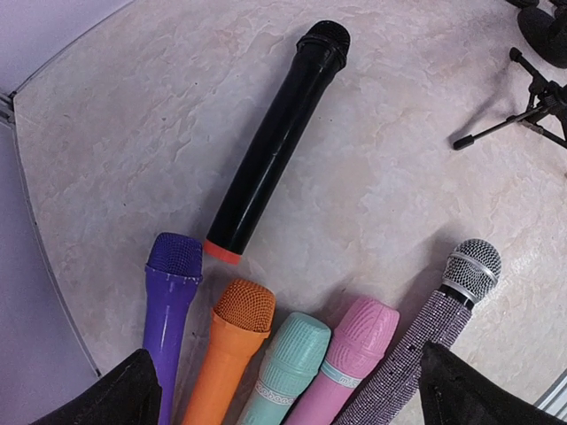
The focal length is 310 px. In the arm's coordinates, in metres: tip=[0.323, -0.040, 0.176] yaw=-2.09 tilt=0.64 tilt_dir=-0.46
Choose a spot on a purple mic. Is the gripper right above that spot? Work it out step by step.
Purple mic: at (174, 276)
Spot straight below the gripper: (296, 312)
Gap right in the image: about -0.090 m
Gap up in the image: about 0.028 m
Image right, in the arm's axes = (cos(yaw), sin(yaw)) = (cos(-2.09), sin(-2.09)) = (-0.496, -0.868)
Image up, in the arm's axes = (-sin(yaw), cos(yaw)) = (0.868, -0.496)
Move = gap right * image right + gap up * image up = -0.090 * (-0.496, -0.868) + 0.028 * (0.868, -0.496) = (0.069, 0.064) m
Goal = tip + move = (0.323, -0.040) + (0.069, 0.064) = (0.392, 0.024) m
Distance to move = sqrt(0.069^2 + 0.064^2) = 0.094 m
Lined up (within 0.02 m)? 0.094 >= 0.02, so no
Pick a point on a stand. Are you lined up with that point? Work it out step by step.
Stand: at (542, 92)
Spot straight below the gripper: (296, 312)
Gap right in the image: about 0.251 m
Gap up in the image: about 0.185 m
Image right, in the arm's axes = (cos(yaw), sin(yaw)) = (cos(-2.09), sin(-2.09)) = (-0.496, -0.868)
Image up, in the arm's axes = (-sin(yaw), cos(yaw)) = (0.868, -0.496)
Move = gap right * image right + gap up * image up = 0.251 * (-0.496, -0.868) + 0.185 * (0.868, -0.496) = (0.036, -0.310) m
Goal = tip + move = (0.323, -0.040) + (0.036, -0.310) = (0.359, -0.350) m
Distance to move = sqrt(0.036^2 + (-0.310)^2) = 0.312 m
Lined up (within 0.02 m)? 0.312 >= 0.02, so no
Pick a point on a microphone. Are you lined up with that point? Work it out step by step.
Microphone: at (320, 57)
Spot straight below the gripper: (296, 312)
Gap right in the image: about 0.028 m
Gap up in the image: about 0.213 m
Image right, in the arm's axes = (cos(yaw), sin(yaw)) = (cos(-2.09), sin(-2.09)) = (-0.496, -0.868)
Image up, in the arm's axes = (-sin(yaw), cos(yaw)) = (0.868, -0.496)
Move = gap right * image right + gap up * image up = 0.028 * (-0.496, -0.868) + 0.213 * (0.868, -0.496) = (0.171, -0.130) m
Goal = tip + move = (0.323, -0.040) + (0.171, -0.130) = (0.494, -0.170) m
Distance to move = sqrt(0.171^2 + (-0.130)^2) = 0.215 m
Lined up (within 0.02 m)? 0.215 >= 0.02, so no
